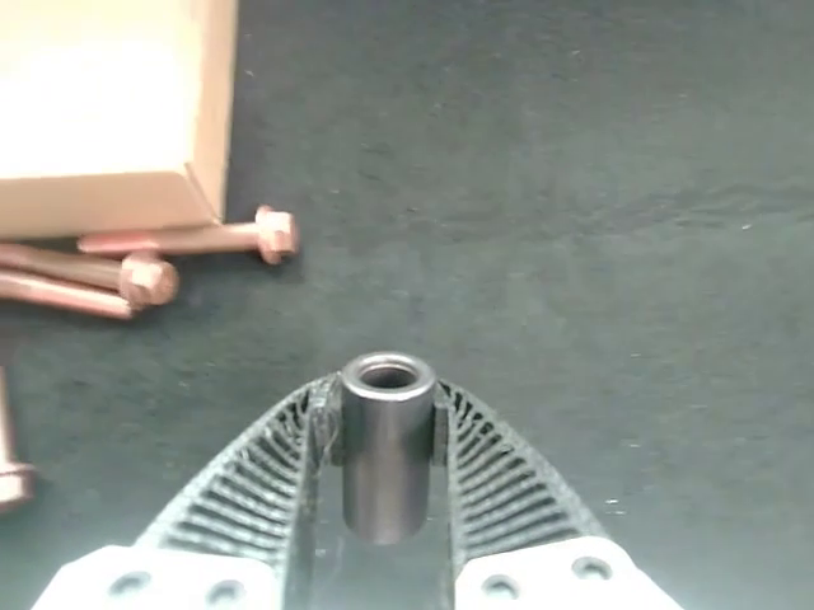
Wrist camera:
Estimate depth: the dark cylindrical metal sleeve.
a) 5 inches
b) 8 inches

a

